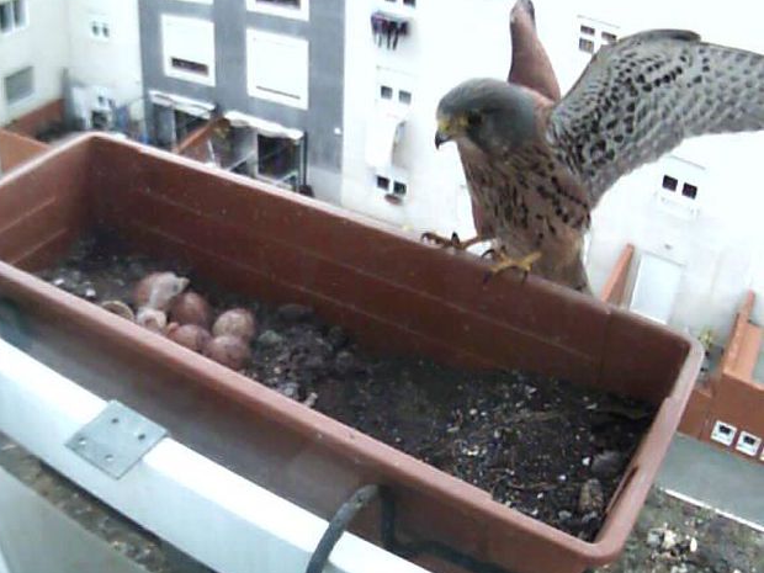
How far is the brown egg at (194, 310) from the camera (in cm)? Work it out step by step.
Endpoints: (170, 311), (212, 311)
Actual size ≈ 4.1 cm
Size in the image = 212 - 170 = 42 px
Focal length ≈ 1020 px
Depth = focal length * actual size / size in the image = 1020 * 4.1 / 42 = 99.6 cm
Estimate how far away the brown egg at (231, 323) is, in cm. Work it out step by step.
Endpoints: (212, 326), (255, 326)
Actual size ≈ 4.2 cm
Size in the image = 255 - 212 = 43 px
Depth = focal length * actual size / size in the image = 1020 * 4.2 / 43 = 99.6 cm
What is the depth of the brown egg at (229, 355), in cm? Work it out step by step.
Endpoints: (207, 341), (248, 360)
Actual size ≈ 4.2 cm
Size in the image = sqrt((248 - 207)^2 + (360 - 341)^2) = 45 px
Depth = focal length * actual size / size in the image = 1020 * 4.2 / 45 = 95.2 cm
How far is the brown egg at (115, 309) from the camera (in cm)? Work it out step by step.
Endpoints: (100, 303), (135, 318)
Actual size ≈ 3.6 cm
Size in the image = sqrt((135 - 100)^2 + (318 - 303)^2) = 38 px
Depth = focal length * actual size / size in the image = 1020 * 3.6 / 38 = 96.6 cm
